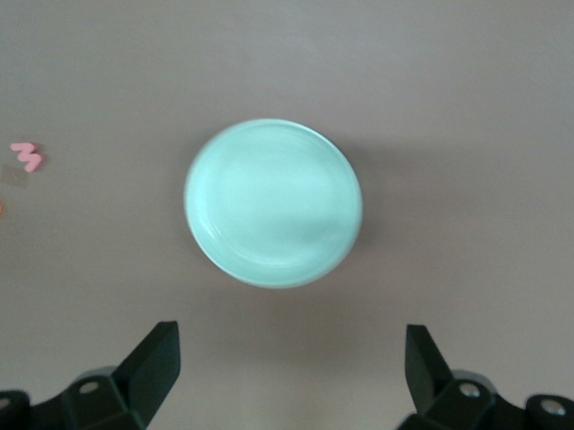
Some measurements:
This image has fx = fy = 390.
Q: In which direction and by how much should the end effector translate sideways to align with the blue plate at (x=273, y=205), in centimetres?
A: 4.3 cm to the left
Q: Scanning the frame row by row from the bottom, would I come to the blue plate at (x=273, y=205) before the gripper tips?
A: no
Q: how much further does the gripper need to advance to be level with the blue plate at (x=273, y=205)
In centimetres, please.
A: 30.1 cm
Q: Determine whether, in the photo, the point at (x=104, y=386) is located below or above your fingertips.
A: below
